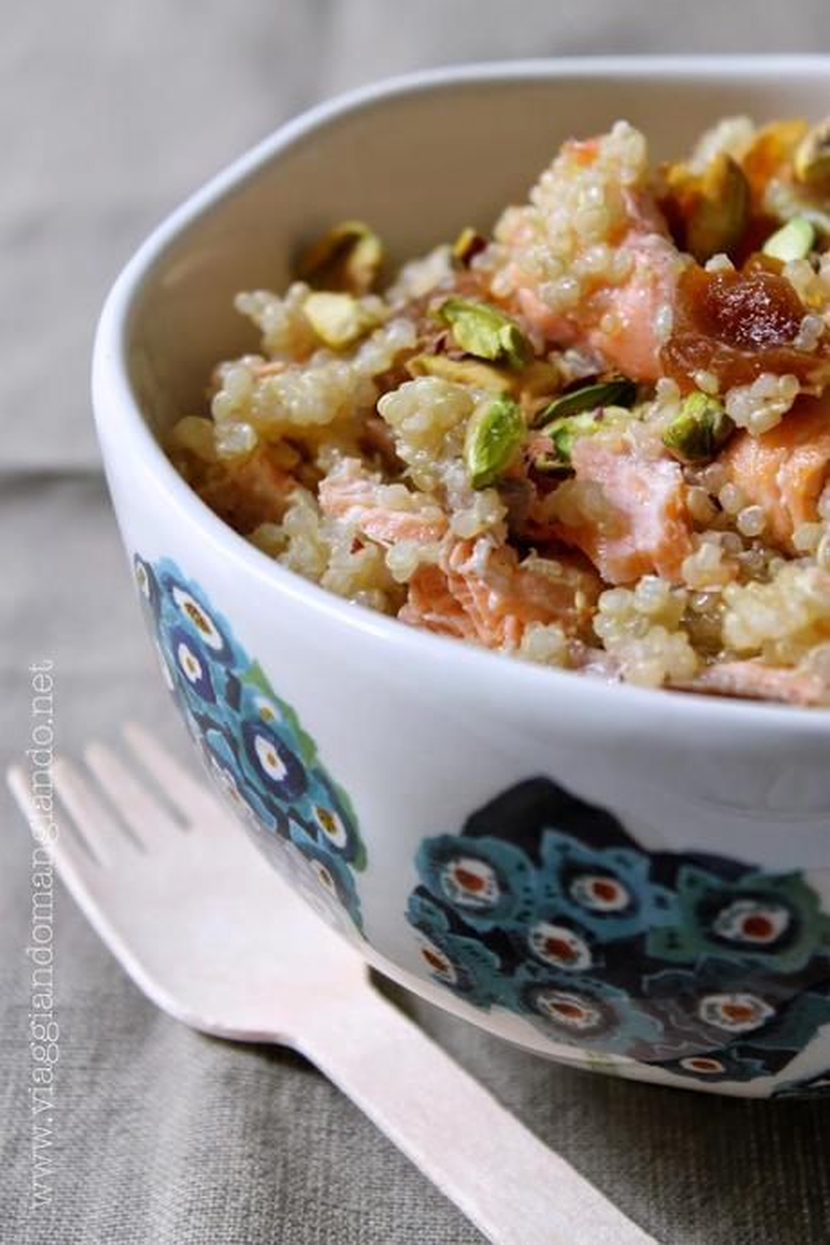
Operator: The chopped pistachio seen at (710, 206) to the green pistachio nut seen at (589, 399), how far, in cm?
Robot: It comes to 4.5 cm.
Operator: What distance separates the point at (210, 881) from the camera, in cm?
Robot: Close to 40.3 cm.
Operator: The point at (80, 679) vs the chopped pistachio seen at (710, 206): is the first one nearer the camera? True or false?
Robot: false
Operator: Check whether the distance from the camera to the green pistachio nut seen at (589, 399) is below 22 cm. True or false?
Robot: false
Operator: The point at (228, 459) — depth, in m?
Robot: 0.351 m, roughly.
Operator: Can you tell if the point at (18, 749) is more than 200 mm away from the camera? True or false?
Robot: true
